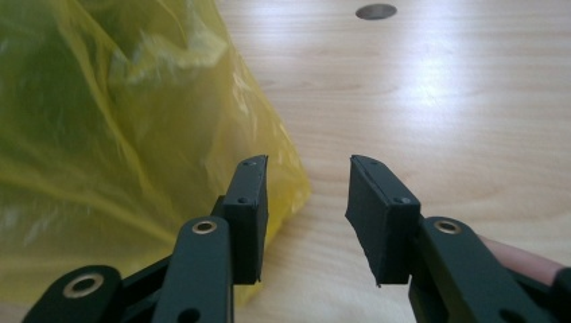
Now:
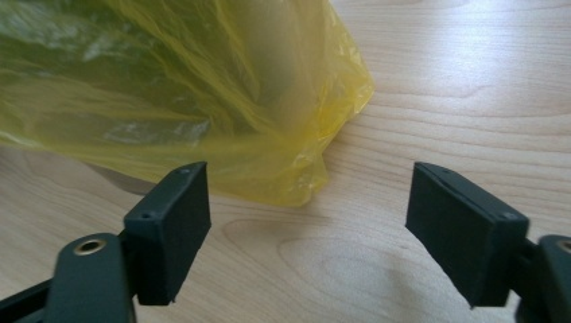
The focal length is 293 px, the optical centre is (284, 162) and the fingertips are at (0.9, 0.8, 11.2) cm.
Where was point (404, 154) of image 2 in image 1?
[347, 245]
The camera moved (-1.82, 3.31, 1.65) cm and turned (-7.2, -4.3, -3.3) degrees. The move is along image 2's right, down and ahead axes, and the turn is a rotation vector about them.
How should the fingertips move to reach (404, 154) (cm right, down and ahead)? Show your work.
Same point in image 1: (347, 245)
Lens distortion: small
Corrected for the turn = (347, 245) rotated by (7.2, 4.3, 3.3) degrees = (364, 212)
Shift in y = 212 - 154 = 58 px
Pixels from centre = 212 - 162 = 50 px
Depth = (focal length * move down - pixels from centre * move ahead) / shift = (293 * 3.31 - 50 * 1.65) / 58 = (969.83 - 82.5) / 58 = 887.33 / 58 = 15.3 cm
Right of the camera = (x - centre x) * depth / focal length = (404 - 284) * 15.3 / 293 = 6.3 cm
Down from the camera = (y - centre y) * depth / focal length = (154 - 162) * 15.3 / 293 = -0.4 cm
From the fingertips = (right, down, depth) - fingertips = (6.3, -0.4, 15.3) - (0.9, 0.8, 11.2) = (5.4, -1.2, 4.1) cm
Would the fingertips close on that exact spot? no
